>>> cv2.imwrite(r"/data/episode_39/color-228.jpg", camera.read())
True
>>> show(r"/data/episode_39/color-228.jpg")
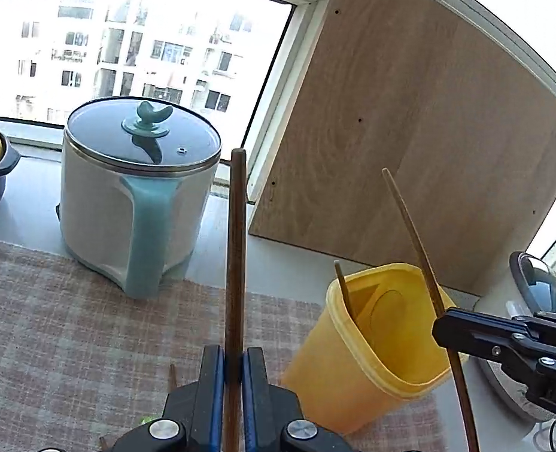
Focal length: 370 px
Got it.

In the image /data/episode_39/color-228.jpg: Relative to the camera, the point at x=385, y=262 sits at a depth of 59 cm.
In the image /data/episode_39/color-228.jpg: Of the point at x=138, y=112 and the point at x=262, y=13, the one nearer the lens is the point at x=138, y=112.
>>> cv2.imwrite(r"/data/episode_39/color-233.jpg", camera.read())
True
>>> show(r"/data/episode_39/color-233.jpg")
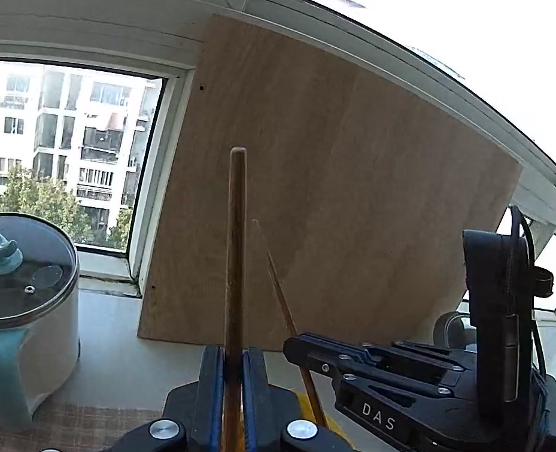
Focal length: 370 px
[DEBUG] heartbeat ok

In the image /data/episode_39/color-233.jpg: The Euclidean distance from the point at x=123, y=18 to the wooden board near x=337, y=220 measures 35 cm.
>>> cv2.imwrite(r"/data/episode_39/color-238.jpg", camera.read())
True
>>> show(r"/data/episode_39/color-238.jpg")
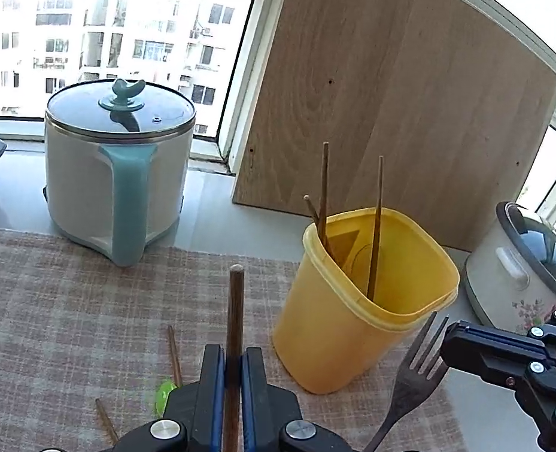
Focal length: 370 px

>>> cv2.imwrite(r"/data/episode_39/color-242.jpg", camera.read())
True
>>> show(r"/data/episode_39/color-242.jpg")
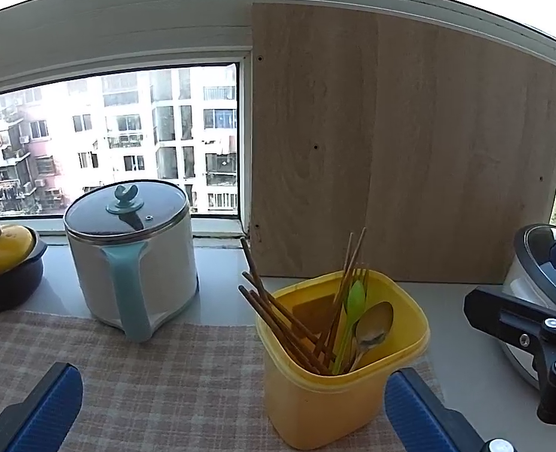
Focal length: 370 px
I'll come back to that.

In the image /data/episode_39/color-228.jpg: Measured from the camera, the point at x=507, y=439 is 40 cm away.
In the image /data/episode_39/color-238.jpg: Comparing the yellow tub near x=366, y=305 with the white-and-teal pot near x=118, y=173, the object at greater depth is the white-and-teal pot.
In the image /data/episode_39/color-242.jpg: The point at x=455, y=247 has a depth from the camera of 57 cm.
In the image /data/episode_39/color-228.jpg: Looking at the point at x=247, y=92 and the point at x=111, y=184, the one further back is the point at x=247, y=92.
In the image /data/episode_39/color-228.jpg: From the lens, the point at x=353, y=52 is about 42 cm away.
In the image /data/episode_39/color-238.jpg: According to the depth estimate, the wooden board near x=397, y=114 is 52 cm from the camera.
